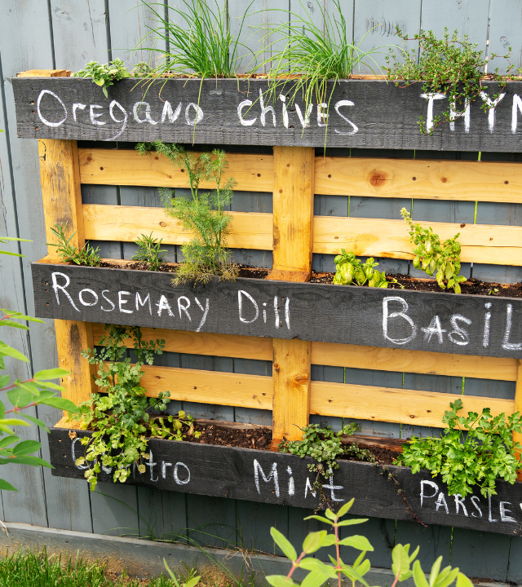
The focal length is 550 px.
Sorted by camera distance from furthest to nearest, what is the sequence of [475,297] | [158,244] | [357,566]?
[158,244]
[475,297]
[357,566]

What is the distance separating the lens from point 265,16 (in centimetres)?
216

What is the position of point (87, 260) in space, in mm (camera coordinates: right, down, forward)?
(-776, -148, 2469)

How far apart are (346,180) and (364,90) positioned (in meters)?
0.39

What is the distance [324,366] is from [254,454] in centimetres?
50

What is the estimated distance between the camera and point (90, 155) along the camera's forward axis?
247 centimetres

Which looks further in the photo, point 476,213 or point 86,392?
point 86,392

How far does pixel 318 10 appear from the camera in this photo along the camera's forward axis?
2121 millimetres

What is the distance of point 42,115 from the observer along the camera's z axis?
2250 mm

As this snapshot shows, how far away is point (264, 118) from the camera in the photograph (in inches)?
81.4

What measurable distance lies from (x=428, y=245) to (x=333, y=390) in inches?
31.6

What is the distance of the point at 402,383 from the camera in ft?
8.04

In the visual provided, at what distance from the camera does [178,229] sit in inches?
96.0

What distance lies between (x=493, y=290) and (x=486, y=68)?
2.73ft

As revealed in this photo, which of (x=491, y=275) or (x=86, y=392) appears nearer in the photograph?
(x=491, y=275)

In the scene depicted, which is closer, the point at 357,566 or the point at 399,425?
the point at 357,566

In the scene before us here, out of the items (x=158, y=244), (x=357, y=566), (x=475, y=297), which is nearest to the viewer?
(x=357, y=566)

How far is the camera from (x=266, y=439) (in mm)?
2564

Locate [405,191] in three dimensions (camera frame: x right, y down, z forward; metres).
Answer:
(0.58, -0.41, 2.21)

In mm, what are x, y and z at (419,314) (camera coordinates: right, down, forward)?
(604, 79, 2100)

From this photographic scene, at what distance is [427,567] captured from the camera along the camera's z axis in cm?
267

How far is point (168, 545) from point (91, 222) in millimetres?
1739

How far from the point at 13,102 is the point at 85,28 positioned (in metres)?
0.52
